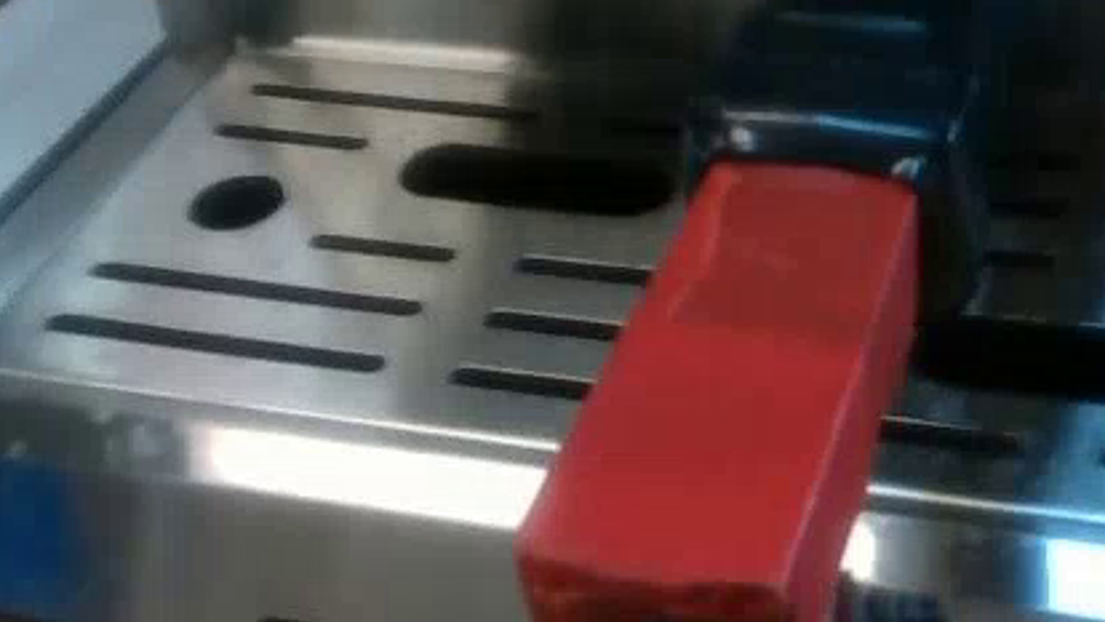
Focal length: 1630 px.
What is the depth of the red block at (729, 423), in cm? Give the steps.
Real size ≈ 2.4 cm
Edge pixels: (599, 382), (869, 468)
Size in the image = sqrt((869 - 599)^2 + (468 - 382)^2) = 283 px
Distance from the camera = focal length * real size / size in the image = 1630 * 2.4 / 283 = 13.8 cm
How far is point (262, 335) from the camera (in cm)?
29.4
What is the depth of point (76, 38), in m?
0.40
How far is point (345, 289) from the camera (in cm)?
30.2
